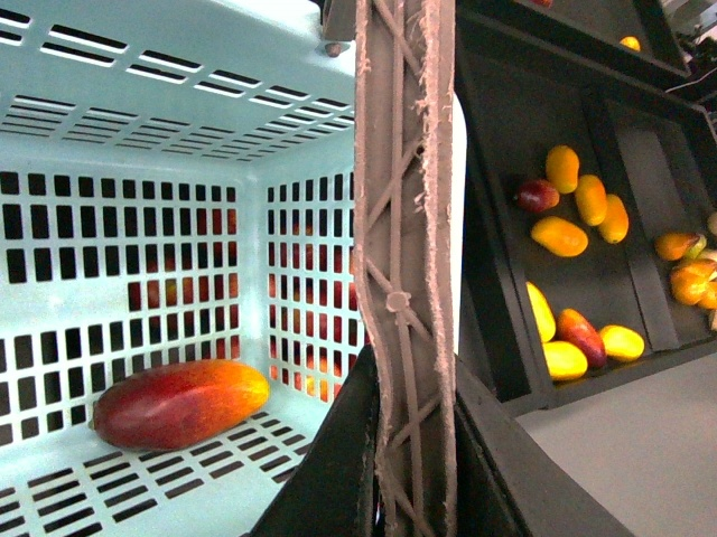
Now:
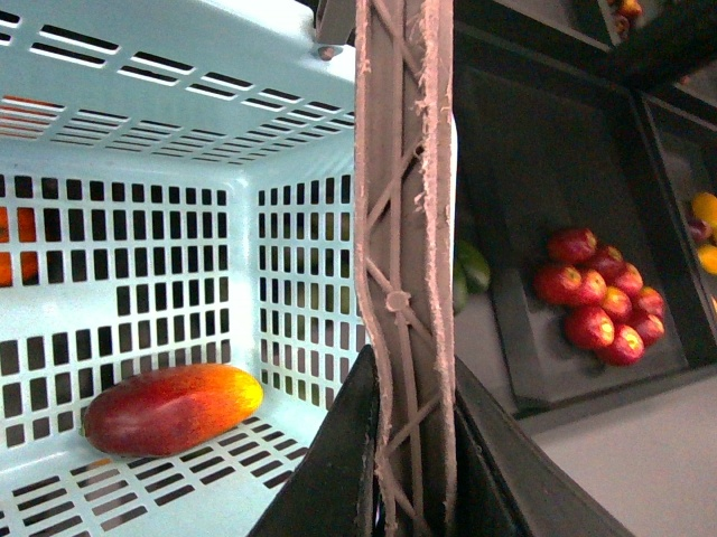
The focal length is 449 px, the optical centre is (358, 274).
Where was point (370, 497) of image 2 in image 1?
on the gripper
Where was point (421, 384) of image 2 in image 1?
moved
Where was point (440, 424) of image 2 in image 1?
on the gripper
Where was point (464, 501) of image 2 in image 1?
on the gripper
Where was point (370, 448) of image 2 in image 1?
on the gripper
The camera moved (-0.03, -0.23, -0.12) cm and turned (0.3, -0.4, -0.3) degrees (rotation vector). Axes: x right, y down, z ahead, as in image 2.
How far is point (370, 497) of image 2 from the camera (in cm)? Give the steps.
Match in image 1: it moves with the camera, so can't triangulate
Estimated depth ≈ 6.3 cm
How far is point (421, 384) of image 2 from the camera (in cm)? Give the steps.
Match in image 1: it moved, so can't triangulate
Estimated depth ≈ 7.4 cm
